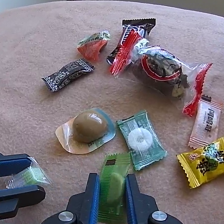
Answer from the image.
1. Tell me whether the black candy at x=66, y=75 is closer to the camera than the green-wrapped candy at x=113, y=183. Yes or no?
no
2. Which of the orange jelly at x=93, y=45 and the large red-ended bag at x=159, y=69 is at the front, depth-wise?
the large red-ended bag
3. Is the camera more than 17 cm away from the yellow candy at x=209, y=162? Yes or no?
no
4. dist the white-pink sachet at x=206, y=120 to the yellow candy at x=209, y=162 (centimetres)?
around 3.6 cm
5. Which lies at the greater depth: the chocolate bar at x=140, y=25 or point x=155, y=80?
the chocolate bar at x=140, y=25
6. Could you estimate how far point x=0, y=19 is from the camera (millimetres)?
around 372 mm
